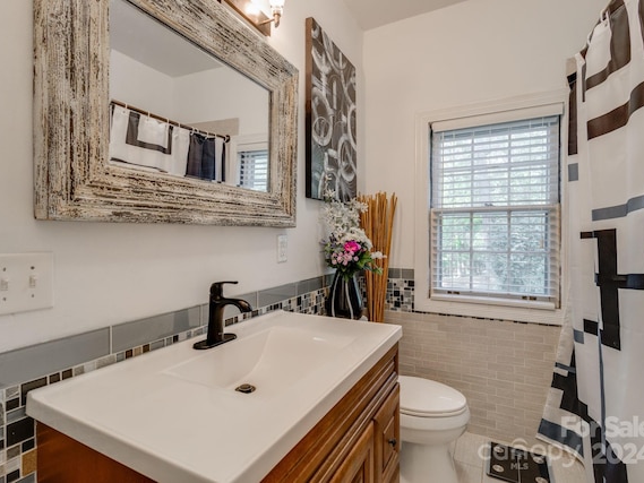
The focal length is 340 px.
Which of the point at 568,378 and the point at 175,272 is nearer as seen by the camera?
the point at 175,272

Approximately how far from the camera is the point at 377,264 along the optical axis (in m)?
2.26

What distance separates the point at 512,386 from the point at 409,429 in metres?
0.81

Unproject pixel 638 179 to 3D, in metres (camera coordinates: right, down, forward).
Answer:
(1.02, -0.20, 1.10)

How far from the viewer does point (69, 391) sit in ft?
2.29

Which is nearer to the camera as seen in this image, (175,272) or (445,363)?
(175,272)

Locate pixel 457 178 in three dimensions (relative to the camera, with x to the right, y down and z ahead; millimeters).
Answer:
(879, -410, 2193)

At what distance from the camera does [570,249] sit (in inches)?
60.2

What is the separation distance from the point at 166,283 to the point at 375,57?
7.04ft

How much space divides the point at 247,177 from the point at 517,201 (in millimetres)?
1651

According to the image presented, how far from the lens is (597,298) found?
1.29 meters

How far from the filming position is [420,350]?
221 cm

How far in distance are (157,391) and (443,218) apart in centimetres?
197

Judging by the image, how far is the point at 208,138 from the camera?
111 centimetres

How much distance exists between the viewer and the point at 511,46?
2.01 m

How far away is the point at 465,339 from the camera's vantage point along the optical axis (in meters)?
2.10

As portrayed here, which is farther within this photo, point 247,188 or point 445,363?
point 445,363

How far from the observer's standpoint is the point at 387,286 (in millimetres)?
2306

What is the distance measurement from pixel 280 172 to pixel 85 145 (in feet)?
2.56

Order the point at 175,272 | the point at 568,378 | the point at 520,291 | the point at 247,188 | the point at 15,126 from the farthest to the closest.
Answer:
the point at 520,291 > the point at 568,378 > the point at 247,188 > the point at 175,272 > the point at 15,126

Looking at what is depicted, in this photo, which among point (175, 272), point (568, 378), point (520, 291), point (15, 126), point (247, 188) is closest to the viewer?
point (15, 126)

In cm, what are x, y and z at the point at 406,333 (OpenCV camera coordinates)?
(56, 61, 225)

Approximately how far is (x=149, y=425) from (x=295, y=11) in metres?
1.80
